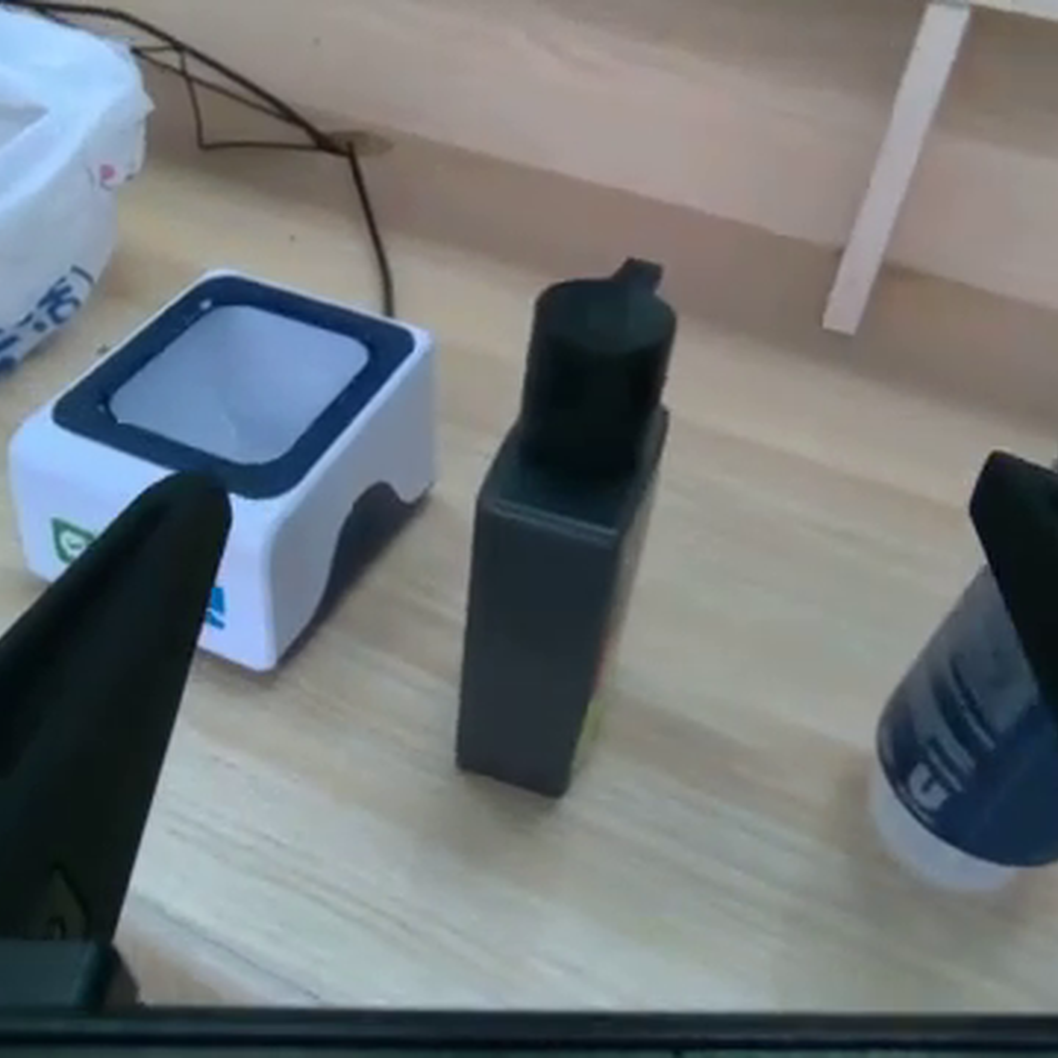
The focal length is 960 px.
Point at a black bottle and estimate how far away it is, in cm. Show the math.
Pixel: (562, 501)
Edges: (477, 499), (643, 540)
Apparent size = sqrt((643 - 477)**2 + (540 - 499)**2) = 171 px
Real size ~ 3.9 cm
Distance from the camera = focal length * real size / apparent size = 960 * 3.9 / 171 = 21.9 cm
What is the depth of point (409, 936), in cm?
24.5
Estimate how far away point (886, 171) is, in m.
0.443
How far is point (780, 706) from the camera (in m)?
0.307
